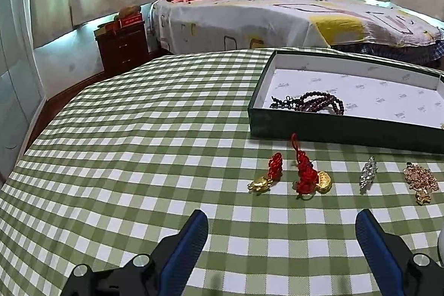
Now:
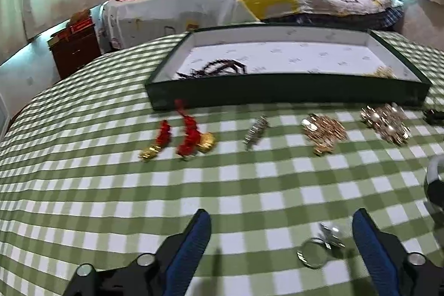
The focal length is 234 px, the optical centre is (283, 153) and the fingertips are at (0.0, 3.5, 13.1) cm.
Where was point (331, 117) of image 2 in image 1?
[424, 167]
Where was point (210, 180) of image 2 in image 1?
[333, 222]
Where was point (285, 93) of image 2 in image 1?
[388, 139]
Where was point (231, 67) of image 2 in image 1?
[331, 103]
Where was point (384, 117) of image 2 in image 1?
out of view
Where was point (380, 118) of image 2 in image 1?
out of view
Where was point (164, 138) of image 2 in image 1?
[277, 171]
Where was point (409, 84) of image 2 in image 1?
out of view
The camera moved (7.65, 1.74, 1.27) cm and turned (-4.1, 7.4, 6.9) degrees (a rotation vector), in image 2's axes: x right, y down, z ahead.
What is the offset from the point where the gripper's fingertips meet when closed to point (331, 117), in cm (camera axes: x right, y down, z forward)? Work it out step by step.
Same point in image 1: (424, 167)
Lens distortion: too large to triangulate
Estimated depth ≈ 22.8 cm
Right of the camera ≈ 4.8 cm
Down from the camera ≈ -3.6 cm
Offset = (right, down, depth) − fingertips = (4.8, -3.6, 22.8) − (0.0, 3.5, 13.1) = (4.8, -7.1, 9.7) cm
Between the fingers? no
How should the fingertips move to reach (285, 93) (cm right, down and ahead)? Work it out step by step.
Same point in image 1: (388, 139)
Lens distortion: too large to triangulate
Estimated depth ≈ 23.4 cm
Right of the camera = (x − centre x) × depth ÷ focal length = (285 − 283) × 23.4 ÷ 234 = 0.2 cm
Down from the camera = (y − centre y) × depth ÷ focal length = (93 − 153) × 23.4 ÷ 234 = -6.0 cm
Offset = (right, down, depth) − fingertips = (0.2, -6.0, 23.4) − (0.0, 3.5, 13.1) = (0.2, -9.5, 10.3) cm
Between the fingers? no
